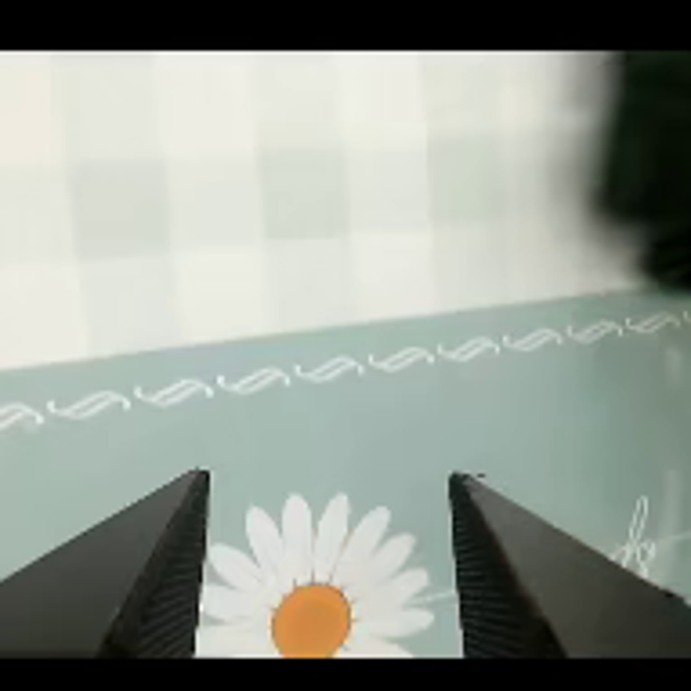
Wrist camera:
What's the depth of the point at <48, 291> in this frame? Somewhere near 34.2 centimeters.
Find the distance between the point at <23, 95> and the camera. Close to 33.3 centimeters.
How much distance separates the camera from the point at <95, 493>? That's 35.5 centimeters.
Now find how far the point at <439, 208> is from the point at <48, 291>. Approximately 17.3 centimeters.
